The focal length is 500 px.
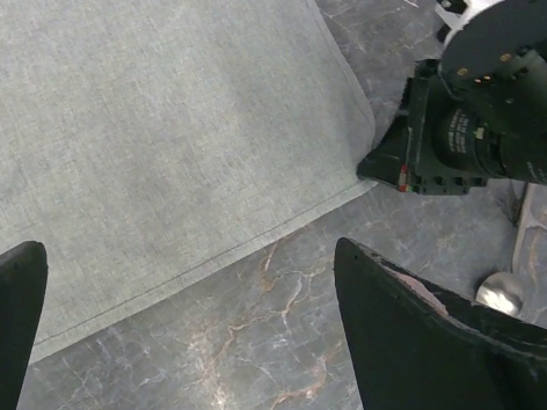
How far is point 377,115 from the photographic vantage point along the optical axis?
511mm

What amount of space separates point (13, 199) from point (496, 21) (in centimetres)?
33.0

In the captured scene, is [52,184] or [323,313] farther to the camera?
[323,313]

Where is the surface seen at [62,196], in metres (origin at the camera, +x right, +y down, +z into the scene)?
(-0.161, -0.006, 0.361)

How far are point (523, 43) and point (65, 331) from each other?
1.082 ft

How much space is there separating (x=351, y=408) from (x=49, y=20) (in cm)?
40.6

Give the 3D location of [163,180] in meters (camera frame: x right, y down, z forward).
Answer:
(-0.090, -0.020, 0.400)

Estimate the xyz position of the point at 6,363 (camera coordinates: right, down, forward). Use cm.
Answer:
(-6.2, 3.7, 10.8)

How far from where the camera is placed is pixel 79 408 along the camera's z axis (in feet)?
1.105

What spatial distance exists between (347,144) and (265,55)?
0.114 metres

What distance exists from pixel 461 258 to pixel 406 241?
6.4 cm

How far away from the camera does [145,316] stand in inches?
14.59

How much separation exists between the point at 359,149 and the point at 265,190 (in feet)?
0.362

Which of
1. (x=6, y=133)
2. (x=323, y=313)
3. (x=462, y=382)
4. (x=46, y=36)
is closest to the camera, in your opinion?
(x=462, y=382)

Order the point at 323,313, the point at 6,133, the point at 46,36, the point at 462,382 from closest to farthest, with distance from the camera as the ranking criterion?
the point at 462,382 → the point at 6,133 → the point at 46,36 → the point at 323,313

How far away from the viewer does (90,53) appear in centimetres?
39.5

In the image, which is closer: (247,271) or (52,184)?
(52,184)

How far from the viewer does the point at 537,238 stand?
563mm

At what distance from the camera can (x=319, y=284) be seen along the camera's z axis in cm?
44.1

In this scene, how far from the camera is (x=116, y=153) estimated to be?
387mm

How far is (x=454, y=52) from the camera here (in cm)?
29.6

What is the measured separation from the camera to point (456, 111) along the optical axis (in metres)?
0.366

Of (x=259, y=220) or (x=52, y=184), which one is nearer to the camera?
(x=52, y=184)
